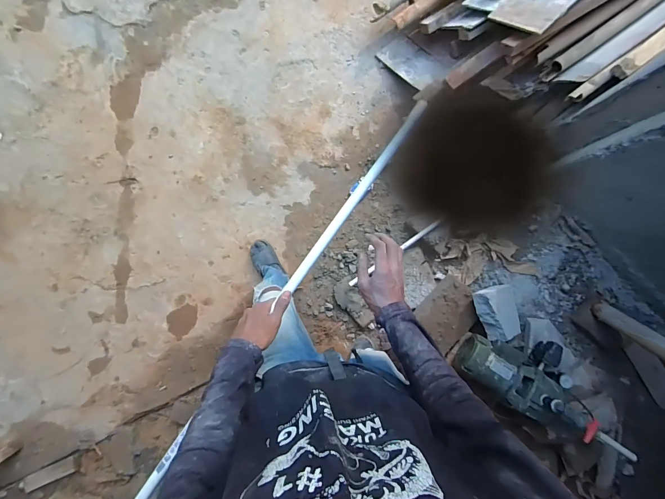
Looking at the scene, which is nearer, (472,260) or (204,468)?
(204,468)

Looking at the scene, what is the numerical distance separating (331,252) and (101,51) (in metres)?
1.321

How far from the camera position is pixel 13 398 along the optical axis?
142.9cm

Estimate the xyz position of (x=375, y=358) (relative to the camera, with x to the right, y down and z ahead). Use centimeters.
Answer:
(9.3, 23.4, 72.8)

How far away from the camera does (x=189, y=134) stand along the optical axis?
145.4 cm

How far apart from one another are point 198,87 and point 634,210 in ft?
5.789

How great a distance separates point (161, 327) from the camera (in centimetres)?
144.8

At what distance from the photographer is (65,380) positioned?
143.1 centimetres

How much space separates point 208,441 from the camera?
46.1cm

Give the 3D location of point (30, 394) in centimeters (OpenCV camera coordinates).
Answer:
(-126.9, 61.0, 142.1)

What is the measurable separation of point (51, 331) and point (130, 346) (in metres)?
0.335

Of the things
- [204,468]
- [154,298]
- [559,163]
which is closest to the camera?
[204,468]

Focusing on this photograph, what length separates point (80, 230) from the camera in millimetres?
1451

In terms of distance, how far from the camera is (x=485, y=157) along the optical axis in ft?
4.678

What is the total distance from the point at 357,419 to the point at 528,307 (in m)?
1.248

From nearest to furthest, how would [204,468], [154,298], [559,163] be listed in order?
[204,468], [559,163], [154,298]

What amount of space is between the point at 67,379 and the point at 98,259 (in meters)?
0.520

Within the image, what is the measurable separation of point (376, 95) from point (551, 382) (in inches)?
52.37

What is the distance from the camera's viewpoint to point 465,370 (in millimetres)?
1248

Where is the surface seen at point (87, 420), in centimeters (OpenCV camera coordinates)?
(-104.3, 72.7, 143.7)

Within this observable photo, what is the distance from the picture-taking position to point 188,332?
1.458 meters

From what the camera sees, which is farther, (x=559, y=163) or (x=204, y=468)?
(x=559, y=163)

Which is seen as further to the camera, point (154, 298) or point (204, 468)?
point (154, 298)
